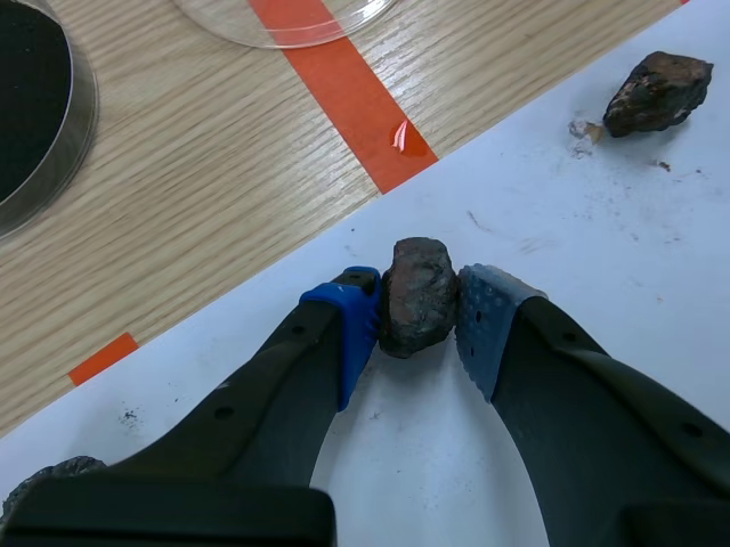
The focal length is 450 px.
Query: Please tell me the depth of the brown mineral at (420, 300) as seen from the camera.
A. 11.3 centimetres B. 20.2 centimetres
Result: A
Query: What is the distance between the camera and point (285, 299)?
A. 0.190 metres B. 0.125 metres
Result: B
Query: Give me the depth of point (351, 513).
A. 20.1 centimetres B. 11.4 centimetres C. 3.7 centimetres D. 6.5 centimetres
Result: B
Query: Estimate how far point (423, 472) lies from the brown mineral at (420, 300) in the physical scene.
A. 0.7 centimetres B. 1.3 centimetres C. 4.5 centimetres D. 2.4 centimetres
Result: C
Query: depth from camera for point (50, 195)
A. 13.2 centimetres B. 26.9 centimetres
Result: A
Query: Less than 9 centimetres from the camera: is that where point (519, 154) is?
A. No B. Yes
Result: A
